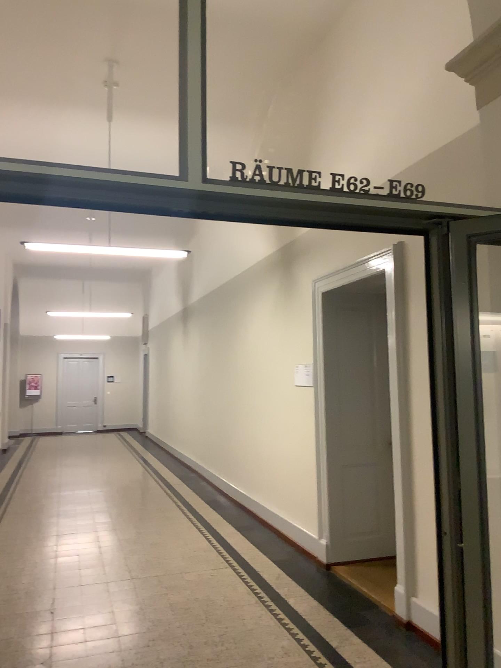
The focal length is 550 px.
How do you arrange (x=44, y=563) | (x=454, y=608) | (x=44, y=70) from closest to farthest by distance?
(x=44, y=70) < (x=454, y=608) < (x=44, y=563)

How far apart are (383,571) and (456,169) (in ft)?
10.2

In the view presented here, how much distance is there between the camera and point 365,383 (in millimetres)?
4965

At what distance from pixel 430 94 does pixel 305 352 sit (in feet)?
7.51

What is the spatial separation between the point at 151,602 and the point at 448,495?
2.92 metres

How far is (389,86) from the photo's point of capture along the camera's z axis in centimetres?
395

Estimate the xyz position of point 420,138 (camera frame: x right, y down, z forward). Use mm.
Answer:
(1100, -1215, 3574)

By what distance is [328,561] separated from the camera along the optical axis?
15.3ft

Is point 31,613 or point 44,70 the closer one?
point 44,70

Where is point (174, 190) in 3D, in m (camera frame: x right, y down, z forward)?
(-0.21, -0.39, 1.59)

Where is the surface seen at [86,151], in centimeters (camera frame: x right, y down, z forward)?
(-45, -48, 153)

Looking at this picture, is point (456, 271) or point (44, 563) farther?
point (44, 563)

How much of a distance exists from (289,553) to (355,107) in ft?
12.6

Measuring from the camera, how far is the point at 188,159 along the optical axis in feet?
5.31

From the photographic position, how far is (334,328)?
4887 millimetres

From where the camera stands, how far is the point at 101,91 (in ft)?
5.17

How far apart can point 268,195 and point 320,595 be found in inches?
134

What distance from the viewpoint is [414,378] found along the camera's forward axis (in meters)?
3.61

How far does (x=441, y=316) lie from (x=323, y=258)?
9.85 ft

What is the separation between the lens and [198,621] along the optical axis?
3.64 metres

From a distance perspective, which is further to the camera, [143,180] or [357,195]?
[357,195]

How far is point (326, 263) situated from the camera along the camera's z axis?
15.4 feet

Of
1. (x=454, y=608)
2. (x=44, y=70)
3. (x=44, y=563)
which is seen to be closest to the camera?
(x=44, y=70)
